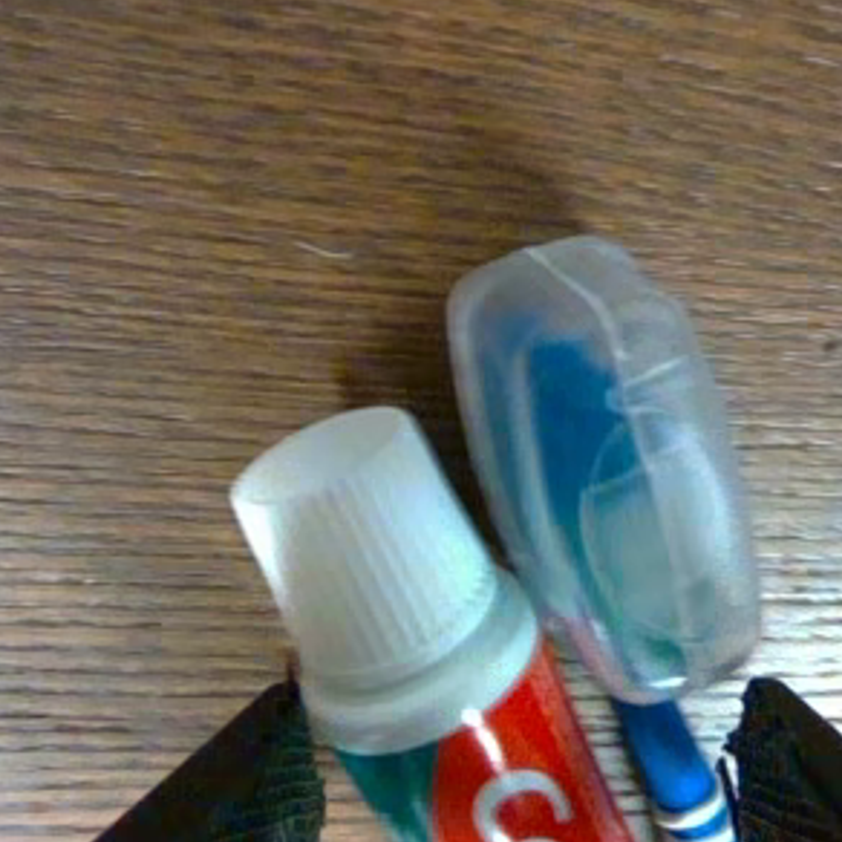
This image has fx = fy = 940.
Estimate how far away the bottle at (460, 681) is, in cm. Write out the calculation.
True size: about 2.1 cm
Edge pixels: (327, 741), (543, 644)
Size in the image = sqrt((543 - 327)^2 + (741 - 644)^2) = 237 px
Depth = focal length * true size / size in the image = 940 * 2.1 / 237 = 8.3 cm
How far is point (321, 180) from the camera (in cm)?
8.4
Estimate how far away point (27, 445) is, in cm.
8.6
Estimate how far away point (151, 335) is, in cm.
8.5
